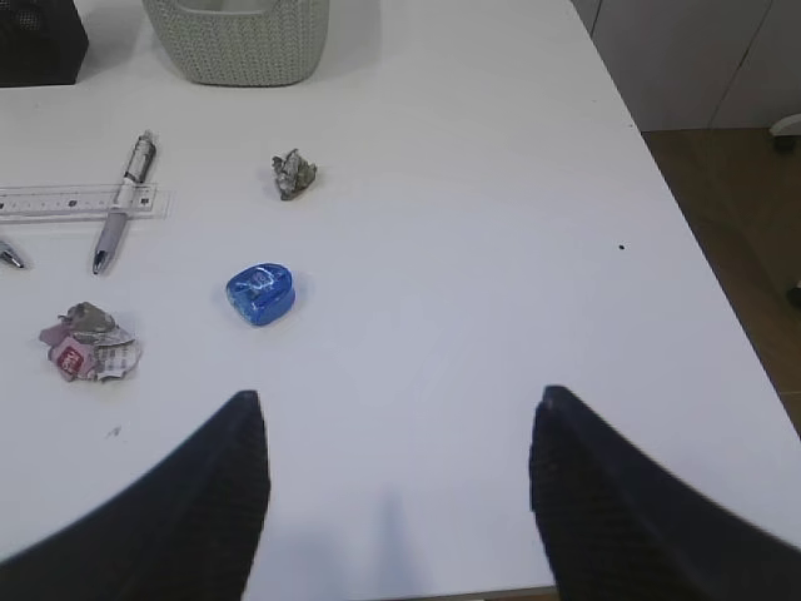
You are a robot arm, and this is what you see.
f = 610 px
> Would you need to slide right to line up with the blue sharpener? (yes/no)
No
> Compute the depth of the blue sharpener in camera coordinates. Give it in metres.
Around 0.39 metres
